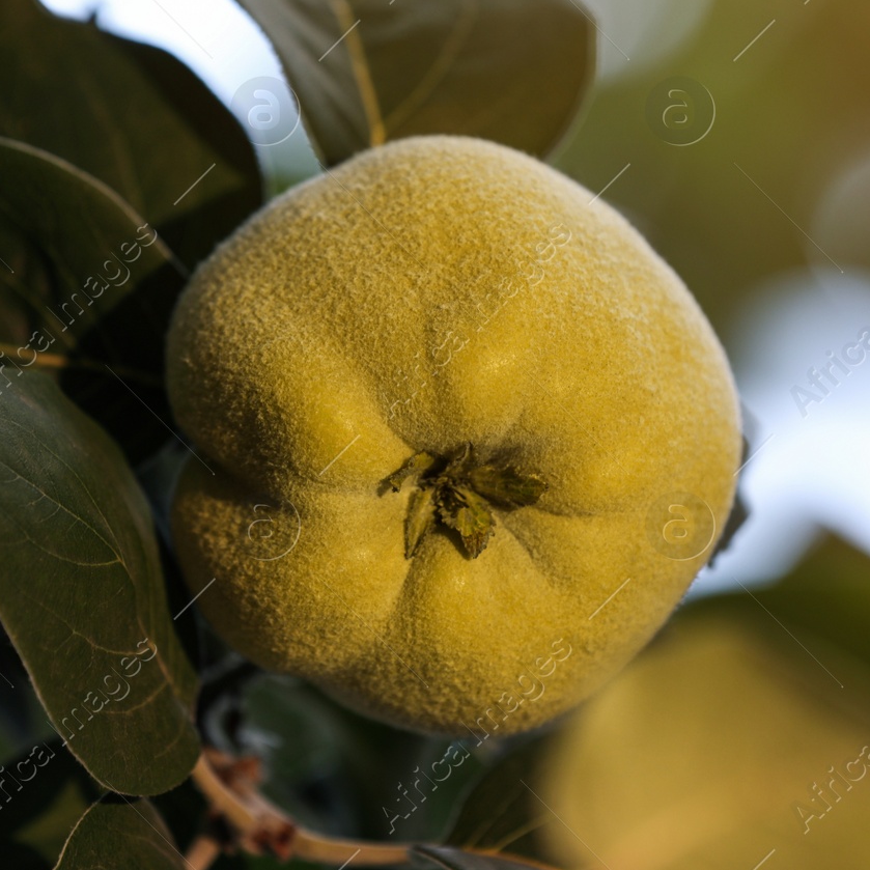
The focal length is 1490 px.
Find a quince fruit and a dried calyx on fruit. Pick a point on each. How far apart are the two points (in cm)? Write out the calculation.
Quince fruit: pixel (447, 435), depth ~ 19.1 cm
Dried calyx on fruit: pixel (458, 496), depth ~ 19.5 cm
Gap across the image ~ 0.8 cm
Depth gap = 19.5 - 19.1 = 0.4 cm
Total distance = sqrt(gap across the image**2 + depth gap**2) = sqrt(0.8**2 + 0.4**2) = 0.9 cm
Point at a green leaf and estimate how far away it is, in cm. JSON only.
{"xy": [7, 91], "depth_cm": 24.0}
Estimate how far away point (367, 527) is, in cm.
19.4
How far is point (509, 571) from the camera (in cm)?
19.2
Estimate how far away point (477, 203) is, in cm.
19.0
